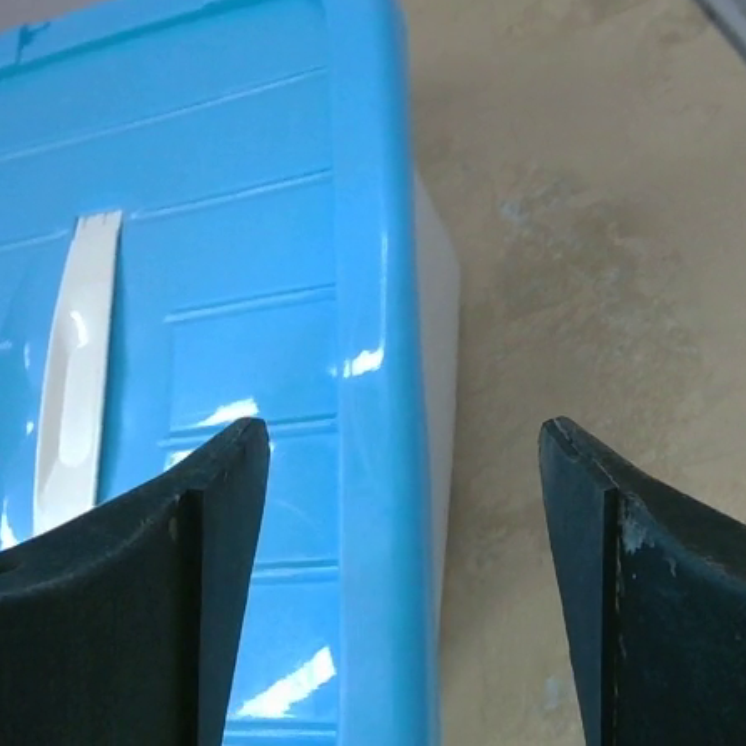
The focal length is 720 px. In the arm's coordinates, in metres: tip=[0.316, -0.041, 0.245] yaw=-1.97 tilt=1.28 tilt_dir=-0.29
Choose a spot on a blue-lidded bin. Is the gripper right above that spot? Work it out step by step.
Blue-lidded bin: pixel (192, 107)
Spot straight below the gripper: (577, 546)
Offset right in the picture ~ -0.101 m
Offset up in the picture ~ 0.146 m
Picture right, in the arm's axes = (cos(yaw), sin(yaw)) = (cos(-1.97), sin(-1.97)) = (-0.389, -0.921)
Picture up, in the arm's axes = (-sin(yaw), cos(yaw)) = (0.921, -0.389)
Move = offset right * picture right + offset up * picture up = -0.101 * (-0.389, -0.921) + 0.146 * (0.921, -0.389) = (0.174, 0.036) m
Goal = tip + move = (0.316, -0.041) + (0.174, 0.036) = (0.490, -0.005) m
Distance to move = sqrt(0.174**2 + 0.036**2) = 0.178 m
Lined up (within 0.02 m)? 0.178 >= 0.02, so no
